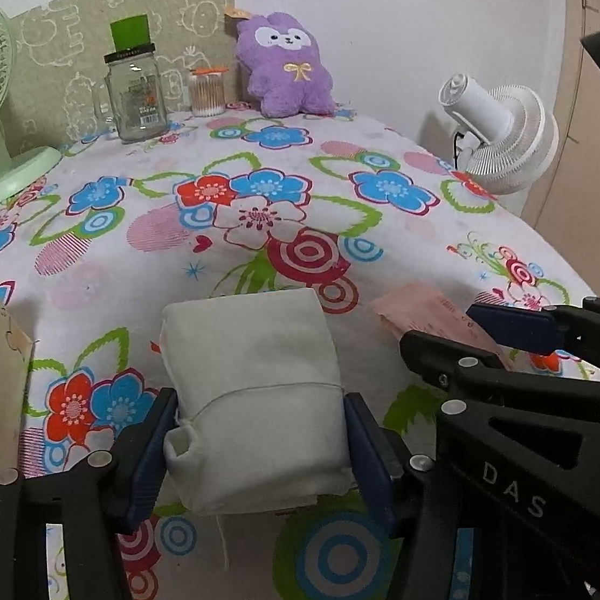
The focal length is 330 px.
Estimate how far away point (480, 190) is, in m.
0.28
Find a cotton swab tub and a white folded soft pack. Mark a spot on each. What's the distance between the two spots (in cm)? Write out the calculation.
Cotton swab tub: pixel (207, 92), depth: about 43.1 cm
White folded soft pack: pixel (255, 397), depth: about 10.1 cm
Difference in the image plane: about 37.2 cm
Depth difference = 43.1 - 10.1 = 33.0 cm
Distance = sqrt(difference in the image plane^2 + depth difference^2) = sqrt(37.2^2 + 33.0^2) = 49.7 cm
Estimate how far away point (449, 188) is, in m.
0.27
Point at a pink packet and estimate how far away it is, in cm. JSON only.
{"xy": [427, 316], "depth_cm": 14.4}
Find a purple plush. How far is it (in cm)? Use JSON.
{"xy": [287, 66], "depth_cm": 38.9}
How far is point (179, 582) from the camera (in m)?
0.09
